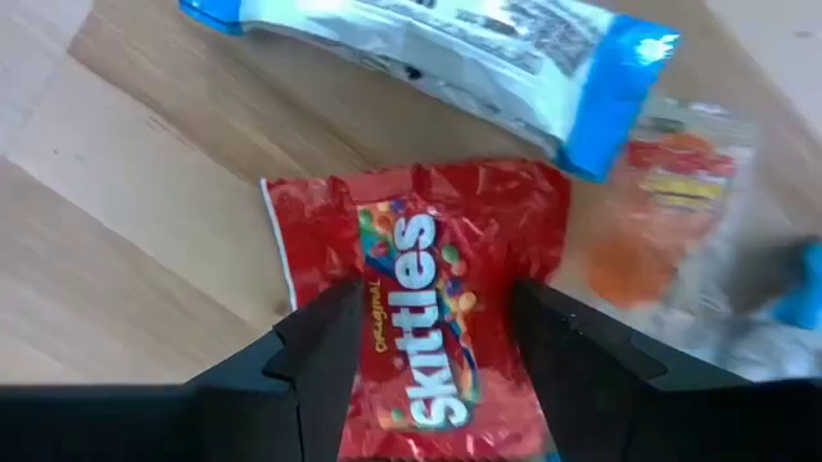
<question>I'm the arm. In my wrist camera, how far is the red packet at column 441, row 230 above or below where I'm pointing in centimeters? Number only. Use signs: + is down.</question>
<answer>-2.0</answer>
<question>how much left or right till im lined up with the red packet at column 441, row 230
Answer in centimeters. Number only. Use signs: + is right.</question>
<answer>-0.3</answer>
